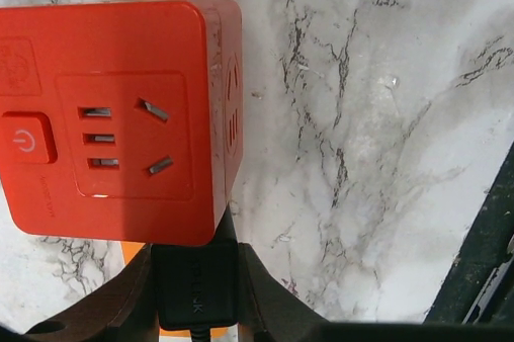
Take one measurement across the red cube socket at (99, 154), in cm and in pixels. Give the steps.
Real size ≈ 5.9 cm
Opposite edges: (99, 3), (99, 238)
Size in the image = 238 - 3 = 235 px
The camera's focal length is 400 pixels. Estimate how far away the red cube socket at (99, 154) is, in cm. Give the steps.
Distance = focal length * real size / size in the image = 400 * 5.9 / 235 = 10.0 cm
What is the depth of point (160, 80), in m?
0.085
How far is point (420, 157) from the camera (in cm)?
17.9
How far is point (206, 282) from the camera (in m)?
0.123
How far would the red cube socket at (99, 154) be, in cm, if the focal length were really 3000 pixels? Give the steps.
Distance = focal length * real size / size in the image = 3000 * 5.9 / 235 = 75.3 cm
